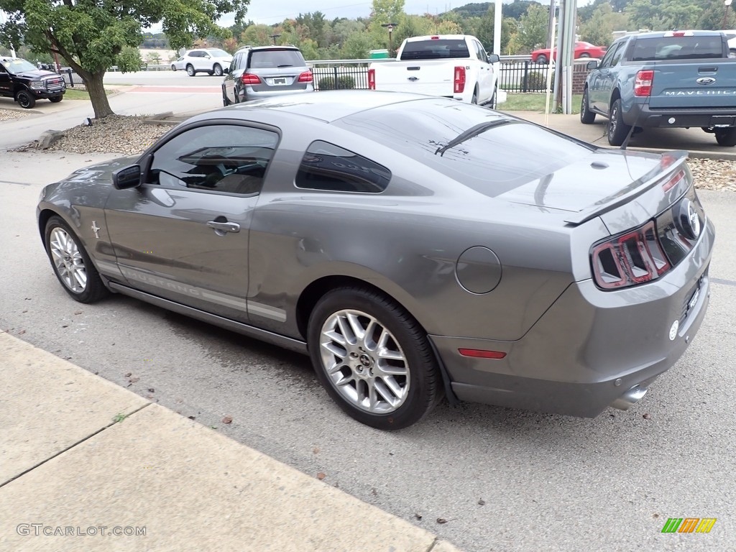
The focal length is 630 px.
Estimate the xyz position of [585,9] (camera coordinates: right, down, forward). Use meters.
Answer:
(27.23, -33.35, 79.12)

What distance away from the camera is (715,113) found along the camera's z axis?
8.62 meters

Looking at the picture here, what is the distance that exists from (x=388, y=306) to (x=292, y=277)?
2.01 ft

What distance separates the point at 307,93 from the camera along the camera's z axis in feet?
13.9

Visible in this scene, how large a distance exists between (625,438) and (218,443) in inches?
76.1

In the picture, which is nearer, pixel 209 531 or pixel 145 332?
pixel 209 531

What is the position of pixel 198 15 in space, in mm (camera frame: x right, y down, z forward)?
(-3815, -5872, 14242)

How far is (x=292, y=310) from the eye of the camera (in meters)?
3.31

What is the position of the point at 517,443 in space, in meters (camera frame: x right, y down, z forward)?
(0.71, 0.80, 3.01)

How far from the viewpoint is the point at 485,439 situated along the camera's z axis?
305 centimetres

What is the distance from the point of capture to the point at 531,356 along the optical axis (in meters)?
2.58

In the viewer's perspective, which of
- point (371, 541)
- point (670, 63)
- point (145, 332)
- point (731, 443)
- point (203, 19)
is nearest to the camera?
point (371, 541)

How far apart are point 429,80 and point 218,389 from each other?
920cm

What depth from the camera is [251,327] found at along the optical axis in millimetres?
3646

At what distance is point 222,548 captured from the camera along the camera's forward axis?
2.39 metres

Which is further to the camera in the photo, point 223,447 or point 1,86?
point 1,86

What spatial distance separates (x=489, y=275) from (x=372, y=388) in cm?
89

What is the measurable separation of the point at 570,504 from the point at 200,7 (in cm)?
1540

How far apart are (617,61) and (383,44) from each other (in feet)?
104

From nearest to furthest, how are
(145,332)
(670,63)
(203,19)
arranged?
(145,332) → (670,63) → (203,19)

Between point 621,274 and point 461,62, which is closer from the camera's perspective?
point 621,274

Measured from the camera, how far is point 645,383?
8.70 feet

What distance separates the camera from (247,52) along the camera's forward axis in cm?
1556
